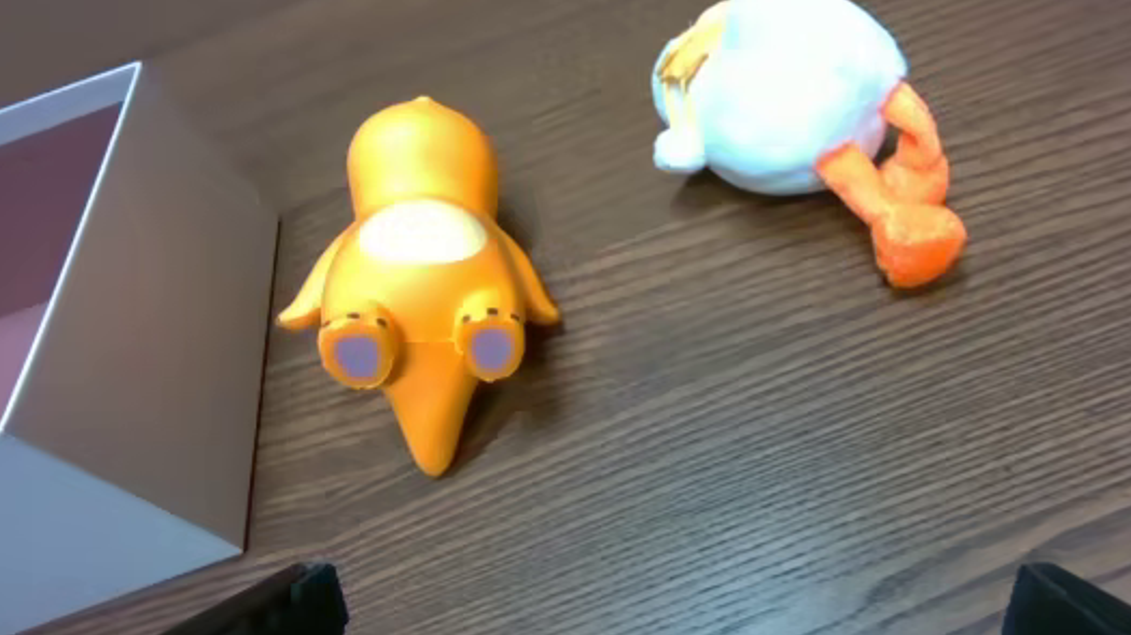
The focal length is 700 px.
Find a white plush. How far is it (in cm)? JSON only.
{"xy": [802, 72], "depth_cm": 24.1}
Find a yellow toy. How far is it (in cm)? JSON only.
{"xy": [423, 289], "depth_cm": 22.0}
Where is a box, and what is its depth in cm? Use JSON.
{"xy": [126, 224], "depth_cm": 24.9}
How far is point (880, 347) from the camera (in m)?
0.247
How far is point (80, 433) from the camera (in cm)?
20.3
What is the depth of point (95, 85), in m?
0.294
